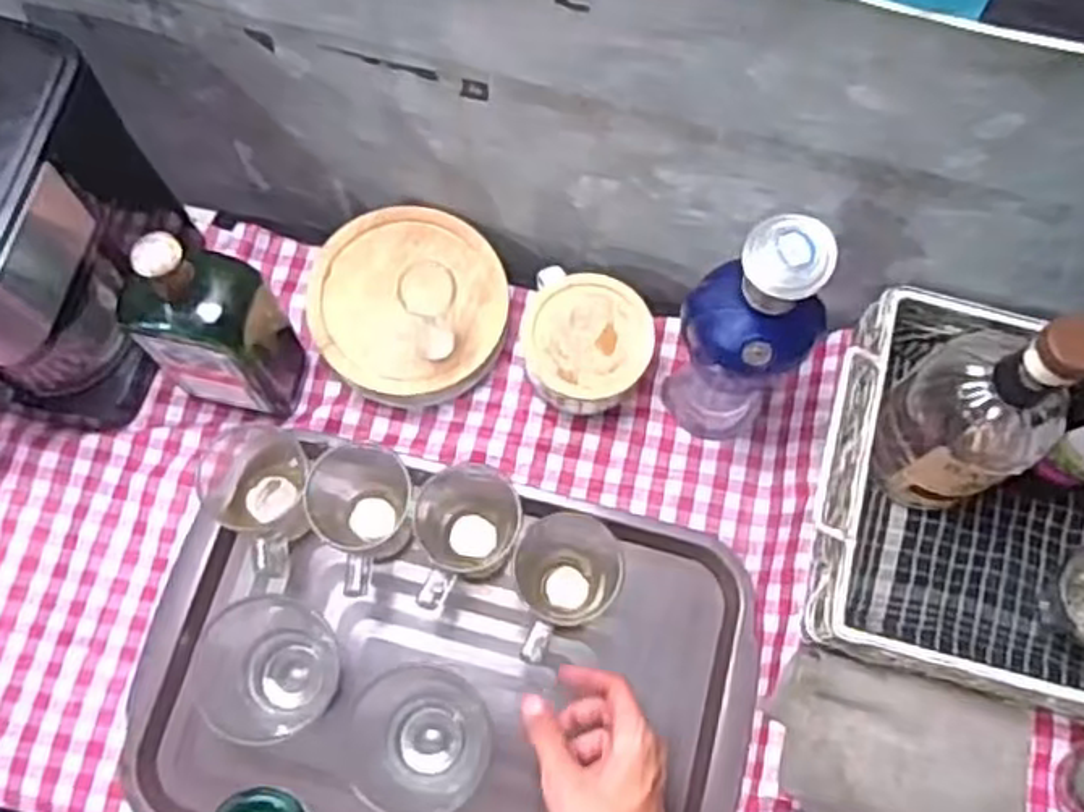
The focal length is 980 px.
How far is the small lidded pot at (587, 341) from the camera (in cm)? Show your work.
Edges: (587, 272), (587, 415)
Real size ~ 11.1 cm
Size in the image = 415 - 272 = 143 px
Distance = focal length * real size / size in the image = 980 * 11.1 / 143 = 76.1 cm
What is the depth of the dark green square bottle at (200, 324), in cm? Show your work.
Edges: (120, 290), (307, 361)
Real size ~ 13.9 cm
Size in the image = sqrt((307 - 120)**2 + (361 - 290)**2) = 200 px
Distance = focal length * real size / size in the image = 980 * 13.9 / 200 = 68.1 cm
